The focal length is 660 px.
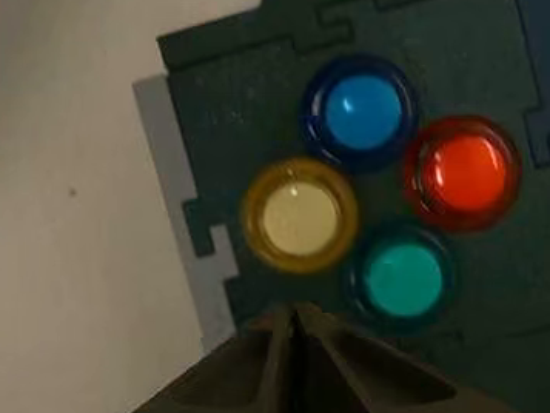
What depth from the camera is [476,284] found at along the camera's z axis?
18.9cm

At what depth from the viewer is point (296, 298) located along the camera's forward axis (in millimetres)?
191

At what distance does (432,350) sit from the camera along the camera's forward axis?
0.626ft

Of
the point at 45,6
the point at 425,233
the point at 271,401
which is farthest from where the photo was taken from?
the point at 45,6

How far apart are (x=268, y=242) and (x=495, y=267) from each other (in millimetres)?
65

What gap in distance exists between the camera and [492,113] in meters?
0.18

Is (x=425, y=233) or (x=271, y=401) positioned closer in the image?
(x=271, y=401)

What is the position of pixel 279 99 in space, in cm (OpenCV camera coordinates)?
(0.1, -3.0, 18.6)

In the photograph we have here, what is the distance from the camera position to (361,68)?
17.9cm

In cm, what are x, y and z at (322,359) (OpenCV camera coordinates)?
(0.8, 2.6, 10.9)

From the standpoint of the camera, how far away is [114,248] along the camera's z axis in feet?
0.91

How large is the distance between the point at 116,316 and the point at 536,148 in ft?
0.60

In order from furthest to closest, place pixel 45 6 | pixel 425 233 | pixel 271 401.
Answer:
pixel 45 6 > pixel 425 233 > pixel 271 401

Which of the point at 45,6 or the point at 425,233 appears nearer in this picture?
the point at 425,233

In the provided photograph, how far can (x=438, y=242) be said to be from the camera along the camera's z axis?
7.22 inches

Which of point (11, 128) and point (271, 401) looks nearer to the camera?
point (271, 401)

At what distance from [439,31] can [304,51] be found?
3.8cm

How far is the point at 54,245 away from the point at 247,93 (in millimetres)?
136

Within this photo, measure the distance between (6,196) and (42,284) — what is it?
0.134 ft

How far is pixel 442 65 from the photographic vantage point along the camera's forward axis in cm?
18.4

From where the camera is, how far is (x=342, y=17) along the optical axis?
18.4cm

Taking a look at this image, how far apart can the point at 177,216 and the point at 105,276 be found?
104 mm

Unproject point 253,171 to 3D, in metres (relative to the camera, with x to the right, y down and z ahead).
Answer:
(-0.006, -0.010, 0.188)
